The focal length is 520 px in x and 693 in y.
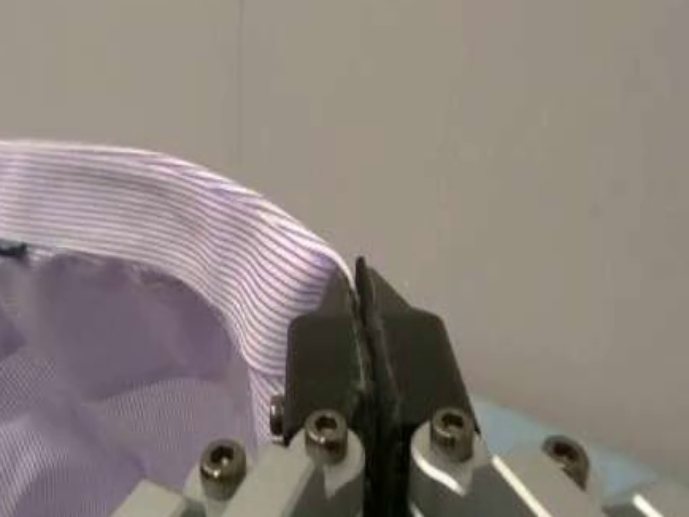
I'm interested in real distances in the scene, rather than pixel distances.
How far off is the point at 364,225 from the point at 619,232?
0.240m

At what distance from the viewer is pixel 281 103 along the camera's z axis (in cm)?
55.9

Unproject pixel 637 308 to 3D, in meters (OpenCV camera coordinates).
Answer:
(0.267, 0.035, 0.488)

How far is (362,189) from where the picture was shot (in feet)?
1.819

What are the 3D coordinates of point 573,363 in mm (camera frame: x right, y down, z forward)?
(225, 79, 520)

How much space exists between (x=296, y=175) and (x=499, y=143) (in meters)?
0.213

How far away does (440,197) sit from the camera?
0.528 metres

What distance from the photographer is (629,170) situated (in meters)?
0.465

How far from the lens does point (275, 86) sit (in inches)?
21.90

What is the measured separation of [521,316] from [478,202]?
9.7 centimetres

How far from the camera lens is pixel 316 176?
22.39 inches

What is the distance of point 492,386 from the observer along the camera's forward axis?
55.6cm

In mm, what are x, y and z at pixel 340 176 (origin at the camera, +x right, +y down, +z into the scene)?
(-5, -65, 559)

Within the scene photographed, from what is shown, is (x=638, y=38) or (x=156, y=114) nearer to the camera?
(x=638, y=38)

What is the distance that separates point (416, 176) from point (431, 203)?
25 mm

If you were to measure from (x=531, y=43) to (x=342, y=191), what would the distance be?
207 mm

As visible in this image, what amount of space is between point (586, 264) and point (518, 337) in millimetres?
84

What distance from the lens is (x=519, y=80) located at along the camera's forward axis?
476 mm

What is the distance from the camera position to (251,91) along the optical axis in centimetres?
56.7
